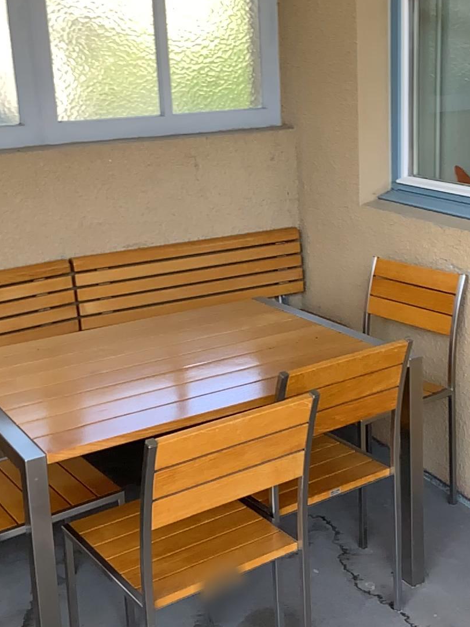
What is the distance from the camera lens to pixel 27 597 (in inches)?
111

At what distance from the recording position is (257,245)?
4179mm

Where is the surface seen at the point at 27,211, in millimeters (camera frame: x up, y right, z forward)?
(415, -839, 3752)

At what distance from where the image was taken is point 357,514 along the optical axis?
3318 mm

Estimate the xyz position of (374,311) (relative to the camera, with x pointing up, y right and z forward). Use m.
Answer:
(0.01, 0.53, 3.48)

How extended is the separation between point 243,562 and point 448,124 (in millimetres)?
2445

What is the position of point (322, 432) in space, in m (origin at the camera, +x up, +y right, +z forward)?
(-0.37, 0.27, 2.88)

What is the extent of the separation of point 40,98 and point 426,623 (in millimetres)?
2490

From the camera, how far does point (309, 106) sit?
401 cm

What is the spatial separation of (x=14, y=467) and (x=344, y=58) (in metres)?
2.15

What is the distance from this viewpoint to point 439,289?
329 centimetres

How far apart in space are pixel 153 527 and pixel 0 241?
188 centimetres

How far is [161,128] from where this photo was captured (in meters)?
3.98

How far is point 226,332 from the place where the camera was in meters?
3.00

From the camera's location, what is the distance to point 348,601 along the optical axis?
2.82 m

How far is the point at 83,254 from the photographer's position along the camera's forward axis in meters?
3.90
